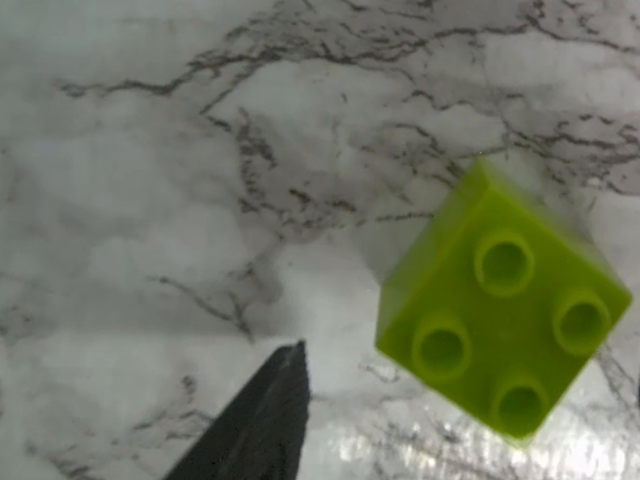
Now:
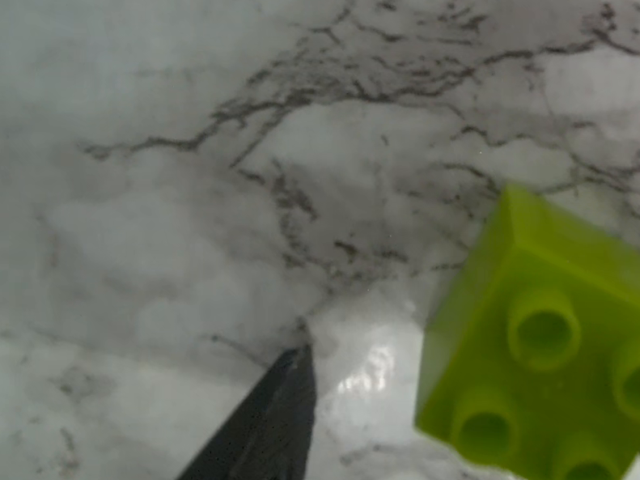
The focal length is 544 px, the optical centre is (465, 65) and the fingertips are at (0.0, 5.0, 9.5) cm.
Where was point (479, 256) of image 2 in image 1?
[456, 200]
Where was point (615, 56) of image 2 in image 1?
[543, 39]
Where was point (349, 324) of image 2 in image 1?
[296, 270]
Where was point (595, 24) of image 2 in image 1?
[528, 11]
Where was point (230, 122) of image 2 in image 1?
[205, 71]
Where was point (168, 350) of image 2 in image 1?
[115, 291]
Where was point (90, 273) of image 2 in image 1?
[46, 209]
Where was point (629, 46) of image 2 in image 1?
[554, 32]
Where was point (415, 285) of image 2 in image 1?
[360, 234]
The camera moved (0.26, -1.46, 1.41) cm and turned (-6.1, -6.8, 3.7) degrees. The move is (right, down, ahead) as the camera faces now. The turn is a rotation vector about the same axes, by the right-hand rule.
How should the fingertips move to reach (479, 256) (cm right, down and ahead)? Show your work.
In image 1: (456, 200)
Lens distortion: small
Without the rotation = (456, 200) rotated by (6.1, 6.8, -3.7) degrees = (527, 139)
Shift in y = 139 − 256 = -117 px
Pixels from centre = 139 − 65 = 74 px
Depth = (focal length × move down − pixels from centre × move ahead) ÷ shift = (544 × (-1.46) − 74 × 1.41) ÷ (-117) = (-794.24 − 104.34) ÷ (-117) = -898.58 ÷ (-117) = 7.7 cm
Right of the camera ≈ 0.2 cm
Down from the camera ≈ 2.5 cm
Offset = (right, down, depth) − fingertips = (0.2, 2.5, 7.7) − (0.0, 5.0, 9.5) = (0.2, -2.5, -1.8) cm
Between the fingers? no
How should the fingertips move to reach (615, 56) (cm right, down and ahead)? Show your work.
In image 1: (543, 39)
Lens distortion: small
Without the rotation = (543, 39) rotated by (6.1, 6.8, -3.7) degrees = (608, -28)
Shift in y = -28 − 56 = -84 px
Pixels from centre = -28 − 65 = -93 px
Depth = (focal length × move down − pixels from centre × move ahead) ÷ shift = (544 × (-1.46) − (-93) × 1.41) ÷ (-84) = (-794.24 − (-131.13)) ÷ (-84) = -663.11 ÷ (-84) = 7.9 cm
Right of the camera = (x − centre x) × depth ÷ focal length = (615 − 465) × 7.9 ÷ 544 = 2.2 cm
Down from the camera = (y − centre y) × depth ÷ focal length = (56 − 65) × 7.9 ÷ 544 = -0.1 cm
Offset = (right, down, depth) − fingertips = (2.2, -0.1, 7.9) − (0.0, 5.0, 9.5) = (2.2, -5.1, -1.6) cm
Between the fingers? no
